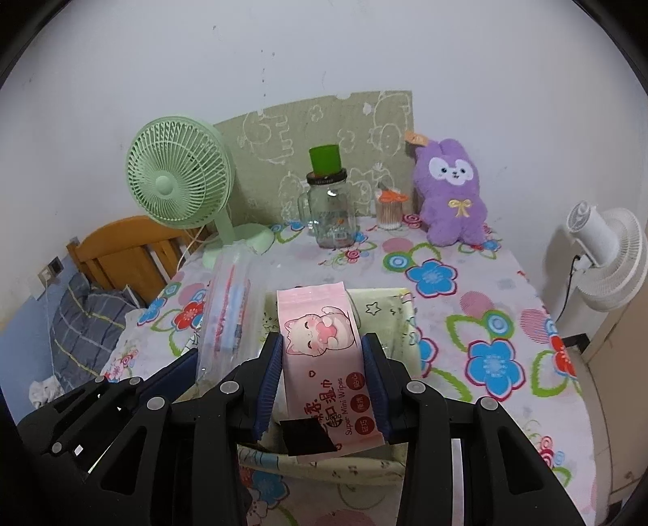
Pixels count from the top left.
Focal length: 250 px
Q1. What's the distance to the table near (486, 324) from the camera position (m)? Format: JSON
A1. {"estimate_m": 0.267}

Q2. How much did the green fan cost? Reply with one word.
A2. Unknown

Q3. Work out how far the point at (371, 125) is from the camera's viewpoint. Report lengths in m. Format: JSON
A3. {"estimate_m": 0.437}

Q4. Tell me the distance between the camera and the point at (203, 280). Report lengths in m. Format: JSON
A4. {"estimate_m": 0.466}

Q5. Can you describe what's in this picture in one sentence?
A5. A black robotic gripper holds a pink package with a cartoon pig over a table with a flowery cloth, with a green fan, a glass jar mug and a purple plush toy at the back and a white fan off to the right.

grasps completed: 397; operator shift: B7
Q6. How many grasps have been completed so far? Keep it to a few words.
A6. 397 grasps

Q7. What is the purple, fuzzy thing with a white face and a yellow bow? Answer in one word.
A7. Plush

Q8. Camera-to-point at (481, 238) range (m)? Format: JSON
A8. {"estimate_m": 0.392}

